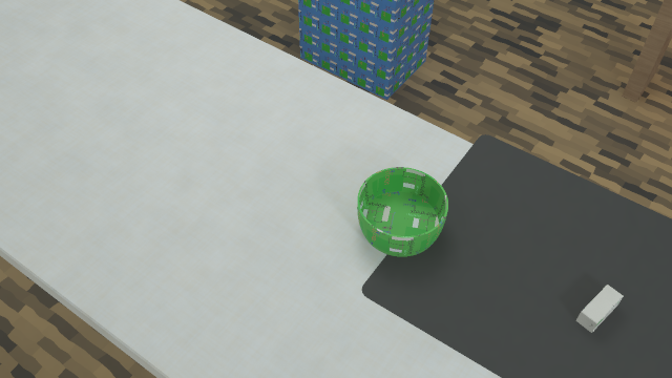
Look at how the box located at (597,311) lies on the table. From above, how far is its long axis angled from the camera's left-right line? 43 degrees.
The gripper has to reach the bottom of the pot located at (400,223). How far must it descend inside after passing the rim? 41 millimeters.
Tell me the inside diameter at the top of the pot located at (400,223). 106 millimeters.
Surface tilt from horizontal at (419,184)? 85 degrees.
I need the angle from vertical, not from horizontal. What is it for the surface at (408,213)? 90 degrees.
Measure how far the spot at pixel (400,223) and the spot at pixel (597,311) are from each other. 251 millimeters.
